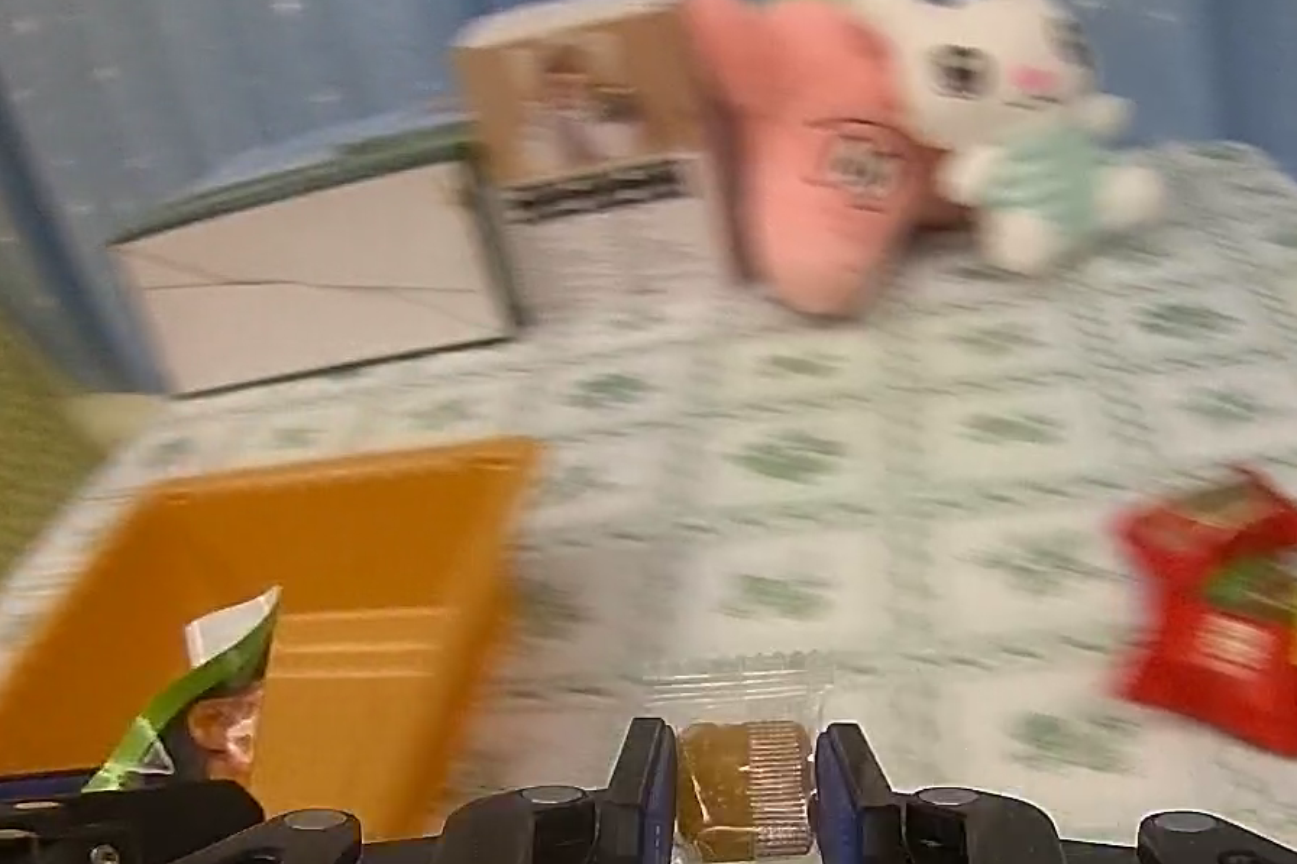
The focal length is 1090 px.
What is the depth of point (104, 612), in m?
0.413
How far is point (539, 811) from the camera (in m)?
0.095
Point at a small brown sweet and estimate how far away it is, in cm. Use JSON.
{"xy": [743, 779], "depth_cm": 13.1}
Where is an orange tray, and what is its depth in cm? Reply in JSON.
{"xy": [381, 557], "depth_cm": 44.6}
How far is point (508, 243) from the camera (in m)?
0.651
